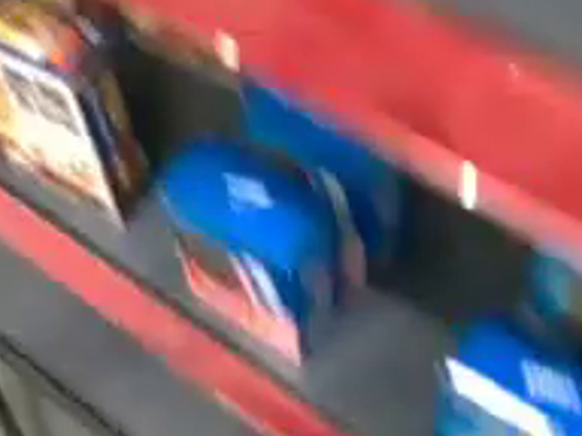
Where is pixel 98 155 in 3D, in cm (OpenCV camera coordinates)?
(-12.7, -4.0, 64.5)

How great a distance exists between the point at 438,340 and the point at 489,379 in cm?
13.5

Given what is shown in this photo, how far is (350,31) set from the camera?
0.278m

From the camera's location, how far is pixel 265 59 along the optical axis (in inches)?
11.85

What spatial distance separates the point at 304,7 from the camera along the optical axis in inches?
11.17

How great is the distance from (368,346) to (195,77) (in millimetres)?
248

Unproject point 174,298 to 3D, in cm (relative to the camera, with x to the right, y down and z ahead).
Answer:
(-7.7, 5.3, 64.4)

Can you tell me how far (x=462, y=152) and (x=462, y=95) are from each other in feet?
0.055

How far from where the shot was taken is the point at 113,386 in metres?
1.030

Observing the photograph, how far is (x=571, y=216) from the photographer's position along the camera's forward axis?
0.263 metres

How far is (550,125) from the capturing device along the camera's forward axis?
0.254 meters

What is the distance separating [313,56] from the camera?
289mm

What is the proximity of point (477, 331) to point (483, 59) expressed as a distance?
282 mm

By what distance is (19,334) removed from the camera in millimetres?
1099

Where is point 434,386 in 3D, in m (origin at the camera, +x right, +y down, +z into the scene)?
(0.087, 0.105, 0.617)

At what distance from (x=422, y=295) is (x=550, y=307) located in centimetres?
8.7

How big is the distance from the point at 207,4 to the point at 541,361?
11.21 inches

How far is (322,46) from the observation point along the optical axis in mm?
285
